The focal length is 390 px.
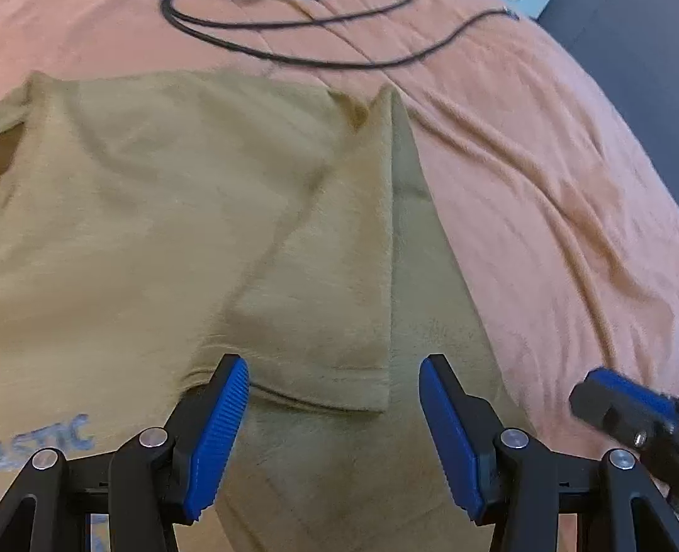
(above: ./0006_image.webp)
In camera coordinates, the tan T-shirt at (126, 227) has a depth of 151 millimetres.
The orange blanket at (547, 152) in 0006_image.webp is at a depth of 241 millimetres.
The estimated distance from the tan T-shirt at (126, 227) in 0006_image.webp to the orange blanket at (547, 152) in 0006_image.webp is 269 millimetres.
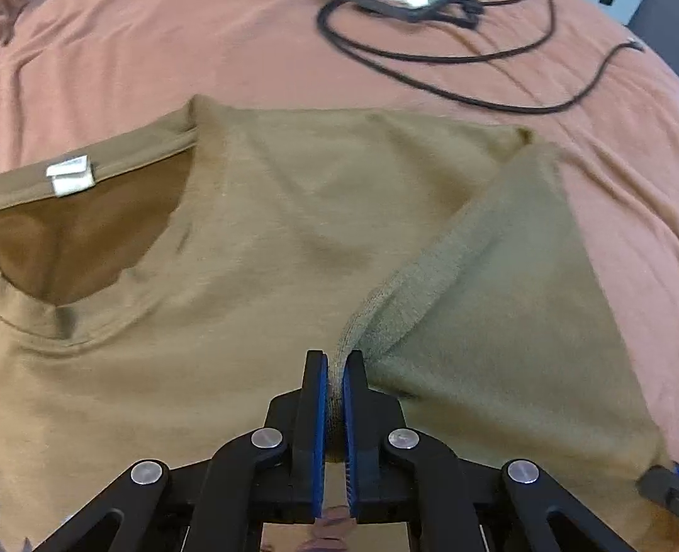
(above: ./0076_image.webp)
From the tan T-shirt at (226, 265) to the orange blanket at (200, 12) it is 205 millimetres.
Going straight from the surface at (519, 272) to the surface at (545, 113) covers 129 millimetres.
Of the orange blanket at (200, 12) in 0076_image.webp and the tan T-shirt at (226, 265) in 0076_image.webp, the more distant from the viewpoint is the orange blanket.
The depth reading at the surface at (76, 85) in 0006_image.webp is 161 millimetres.
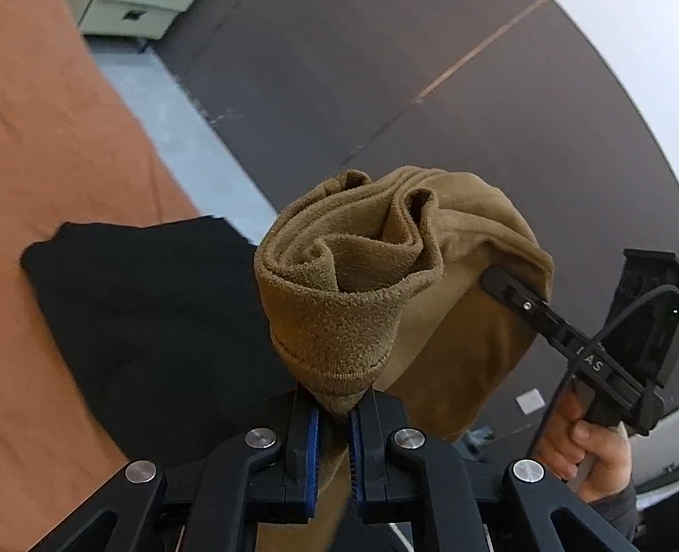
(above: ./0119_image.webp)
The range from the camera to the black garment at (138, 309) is 290 millimetres.
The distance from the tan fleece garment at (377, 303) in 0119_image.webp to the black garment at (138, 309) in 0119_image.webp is 272 millimetres.
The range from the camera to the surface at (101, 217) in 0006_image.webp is 149 millimetres.
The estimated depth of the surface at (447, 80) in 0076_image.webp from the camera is 213 millimetres.
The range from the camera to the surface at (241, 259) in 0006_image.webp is 158 millimetres.
